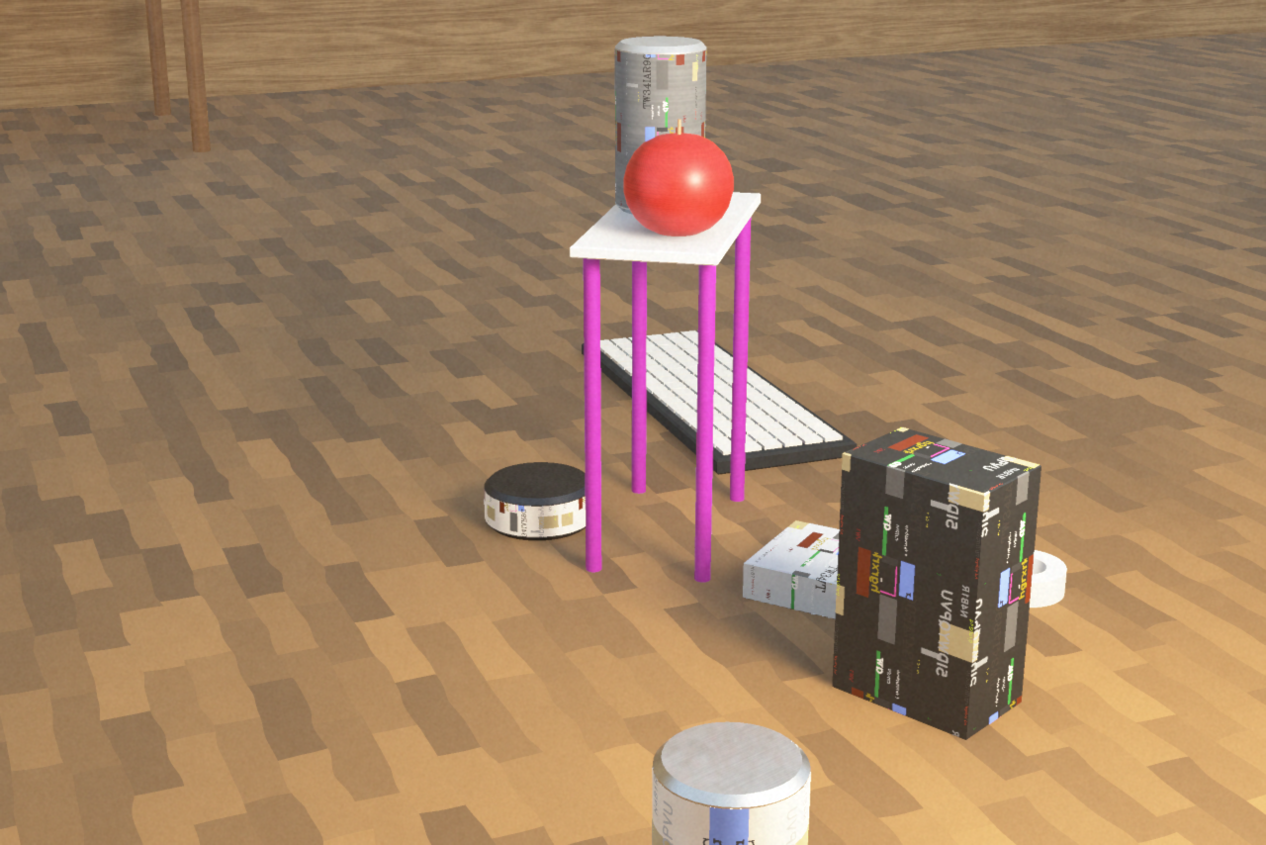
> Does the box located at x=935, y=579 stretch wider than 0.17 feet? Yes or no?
yes
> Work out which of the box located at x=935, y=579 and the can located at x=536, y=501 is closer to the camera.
the box
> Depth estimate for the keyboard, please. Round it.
roughly 5 feet
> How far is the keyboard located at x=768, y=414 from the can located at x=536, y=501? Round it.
roughly 1 foot
